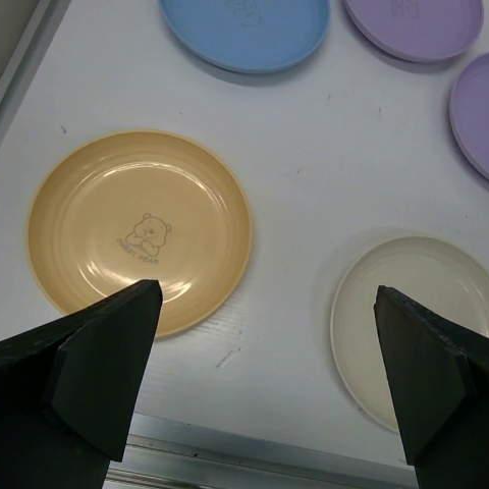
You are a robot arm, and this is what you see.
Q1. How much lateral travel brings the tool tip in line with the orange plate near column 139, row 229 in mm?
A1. left: 131

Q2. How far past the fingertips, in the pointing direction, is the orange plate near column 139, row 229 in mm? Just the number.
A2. 172

